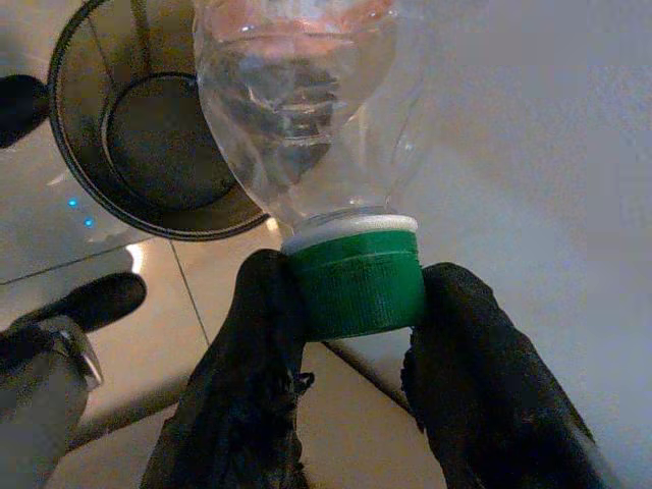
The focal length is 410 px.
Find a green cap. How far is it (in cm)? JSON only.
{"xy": [357, 279], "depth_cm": 7.9}
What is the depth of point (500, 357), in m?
0.065
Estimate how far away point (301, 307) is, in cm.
8.5
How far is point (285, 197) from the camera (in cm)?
11.2
